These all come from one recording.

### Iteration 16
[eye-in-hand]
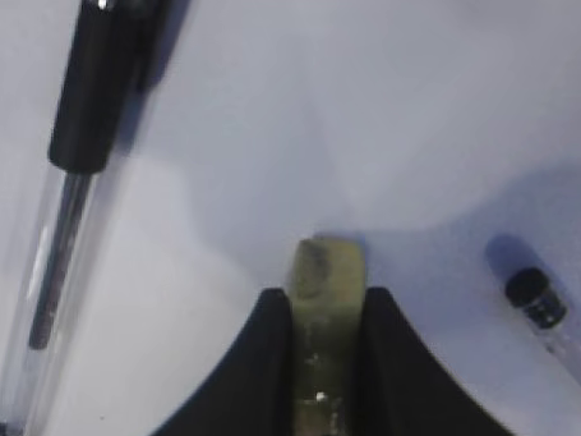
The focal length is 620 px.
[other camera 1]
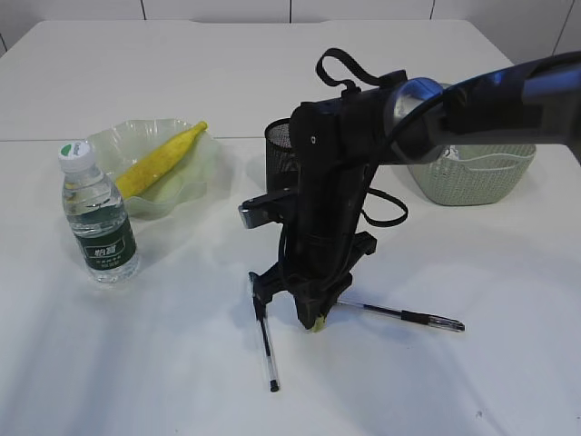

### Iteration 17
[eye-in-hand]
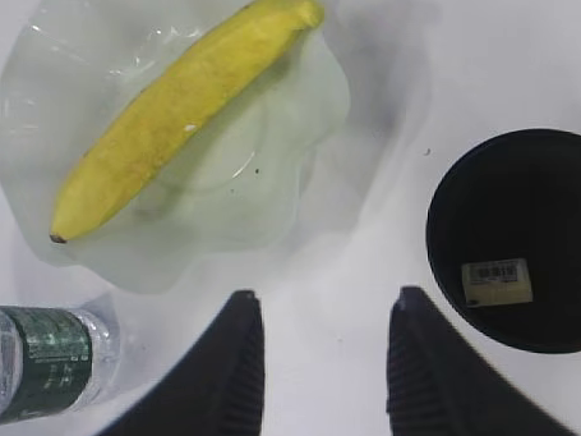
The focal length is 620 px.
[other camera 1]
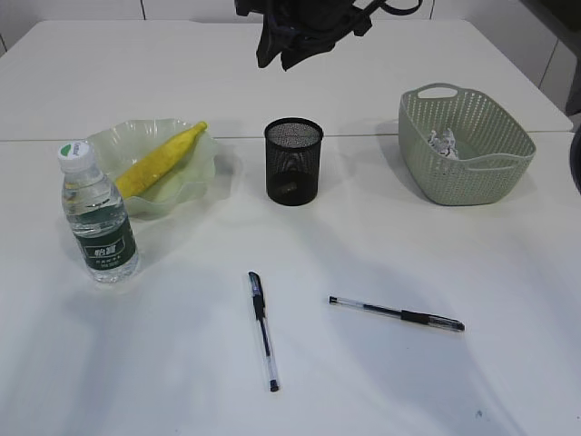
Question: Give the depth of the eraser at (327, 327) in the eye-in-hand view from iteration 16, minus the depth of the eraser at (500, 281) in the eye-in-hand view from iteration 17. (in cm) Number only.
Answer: -20.2

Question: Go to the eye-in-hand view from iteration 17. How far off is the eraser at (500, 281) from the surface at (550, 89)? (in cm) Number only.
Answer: 11.3


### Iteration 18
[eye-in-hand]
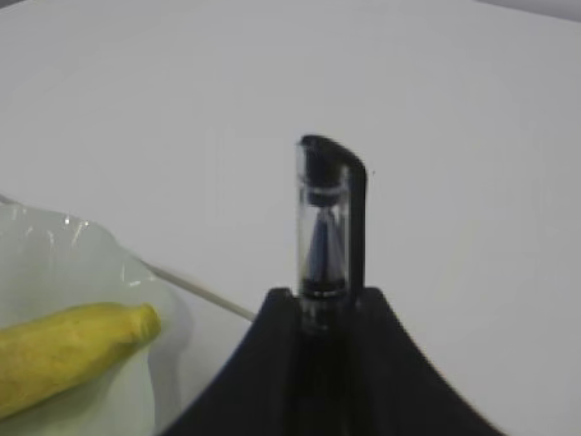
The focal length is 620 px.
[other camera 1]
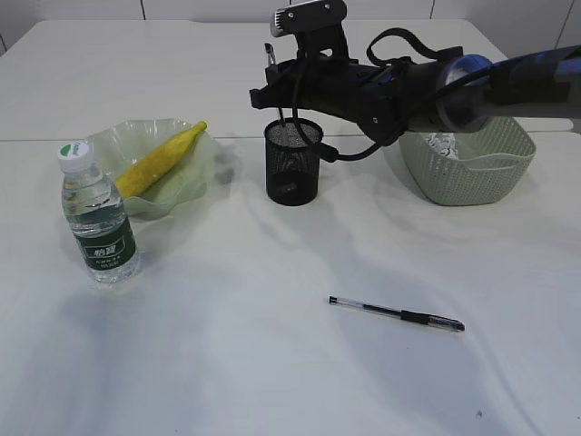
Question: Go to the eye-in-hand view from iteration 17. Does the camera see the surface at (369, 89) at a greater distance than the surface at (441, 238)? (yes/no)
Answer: Yes.

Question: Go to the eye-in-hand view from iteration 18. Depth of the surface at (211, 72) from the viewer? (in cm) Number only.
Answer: 61.3

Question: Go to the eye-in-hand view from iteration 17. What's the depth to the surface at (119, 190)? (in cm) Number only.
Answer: 36.5

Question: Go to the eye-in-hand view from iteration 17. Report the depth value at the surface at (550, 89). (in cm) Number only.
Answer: 33.3

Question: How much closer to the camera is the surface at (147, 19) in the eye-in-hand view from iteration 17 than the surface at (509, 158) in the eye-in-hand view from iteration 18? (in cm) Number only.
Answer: 7.7

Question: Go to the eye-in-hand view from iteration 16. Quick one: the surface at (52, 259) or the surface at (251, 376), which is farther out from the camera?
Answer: surface at (52, 259)

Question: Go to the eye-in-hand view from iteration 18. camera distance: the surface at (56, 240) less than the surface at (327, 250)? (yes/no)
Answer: No.

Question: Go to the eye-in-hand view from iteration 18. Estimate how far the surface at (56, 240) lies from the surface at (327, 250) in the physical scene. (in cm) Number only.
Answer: 27.8

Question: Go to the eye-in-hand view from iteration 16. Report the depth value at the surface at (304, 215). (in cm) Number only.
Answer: 12.0

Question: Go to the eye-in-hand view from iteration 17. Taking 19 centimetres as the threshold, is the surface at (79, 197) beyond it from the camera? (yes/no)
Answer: Yes.

